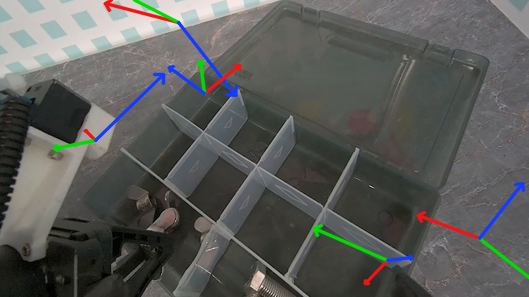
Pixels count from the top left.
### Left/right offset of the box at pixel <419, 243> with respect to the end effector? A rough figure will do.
13 cm right

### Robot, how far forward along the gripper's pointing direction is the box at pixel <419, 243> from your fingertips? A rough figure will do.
approximately 10 cm

